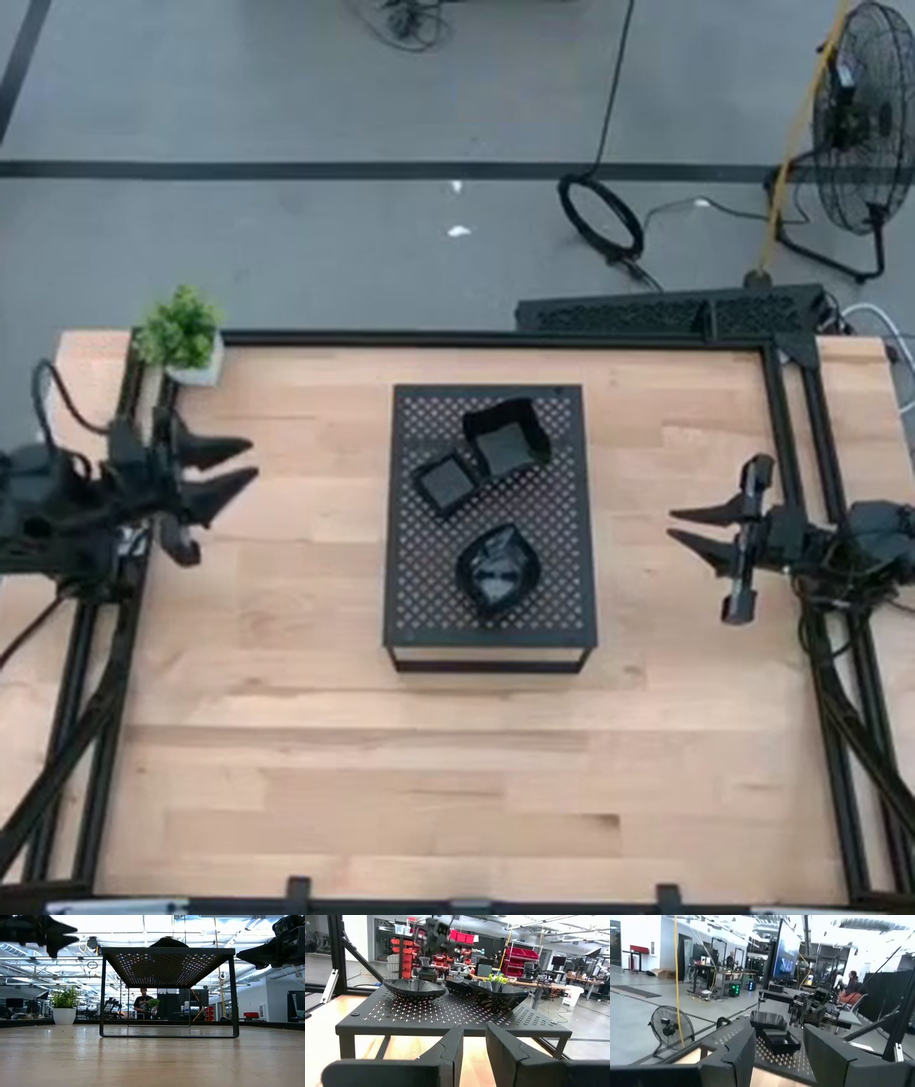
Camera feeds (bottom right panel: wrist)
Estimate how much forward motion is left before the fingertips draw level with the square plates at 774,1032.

~19.1 centimetres

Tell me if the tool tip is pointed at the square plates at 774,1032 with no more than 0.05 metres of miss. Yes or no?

No

